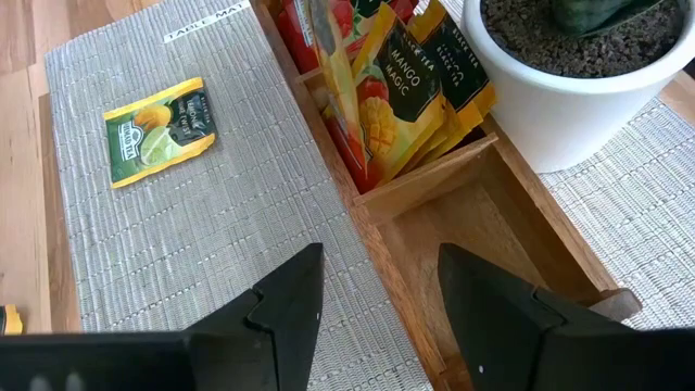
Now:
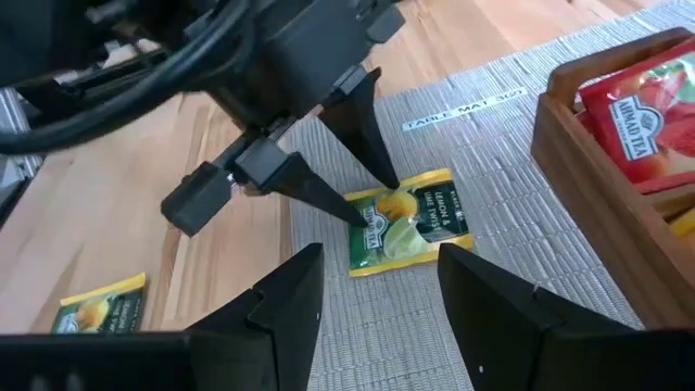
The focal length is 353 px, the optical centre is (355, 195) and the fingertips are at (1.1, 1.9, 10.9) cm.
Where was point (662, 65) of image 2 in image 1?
out of view
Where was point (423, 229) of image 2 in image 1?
[175, 134]
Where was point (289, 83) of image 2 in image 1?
out of view
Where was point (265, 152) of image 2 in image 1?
out of view
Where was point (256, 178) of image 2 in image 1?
out of view
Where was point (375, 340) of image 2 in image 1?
[137, 237]
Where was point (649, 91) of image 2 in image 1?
out of view
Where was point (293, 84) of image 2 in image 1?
out of view
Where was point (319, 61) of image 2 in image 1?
out of view
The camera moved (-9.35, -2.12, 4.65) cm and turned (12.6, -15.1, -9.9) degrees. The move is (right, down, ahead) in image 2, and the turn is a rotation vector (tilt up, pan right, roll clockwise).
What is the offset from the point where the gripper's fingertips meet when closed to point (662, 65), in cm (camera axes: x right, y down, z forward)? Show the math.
Same point in image 1: out of view, so can't triangulate
Estimated depth ≈ 16.9 cm
Right of the camera ≈ 14.9 cm
Down from the camera ≈ -6.3 cm
From the fingertips = (right, down, depth) - fingertips = (14.9, -6.3, 16.9) - (1.1, 1.9, 10.9) = (13.8, -8.2, 6.0) cm
Is that point where the fingertips would close? no
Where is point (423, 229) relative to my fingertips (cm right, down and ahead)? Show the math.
Same point in image 1: (175, 134)
Lens distortion: small
Corrected for the turn = (175, 134) rotated by (-12.6, 15.1, 9.9) degrees = (288, 195)
Shift in x = 288 - 423 = -135 px
Pixels from centre = 288 - 355 = -67 px
Depth = (focal length * move right - pixels from centre * move ahead) / shift = (353 * (-9.35) - (-67) * 4.65) / (-135) = (-3300.55 - (-311.55)) / (-135) = -2989 / (-135) = 22.1 cm
Right of the camera = (x - centre x) * depth / focal length = (423 - 355) * 22.1 / 353 = 4.3 cm
Down from the camera = (y - centre y) * depth / focal length = (229 - 195) * 22.1 / 353 = 2.1 cm
From the fingertips = (right, down, depth) - fingertips = (4.3, 2.1, 22.1) - (1.1, 1.9, 10.9) = (3.2, 0.2, 11.2) cm
Is that point where the fingertips would close? no
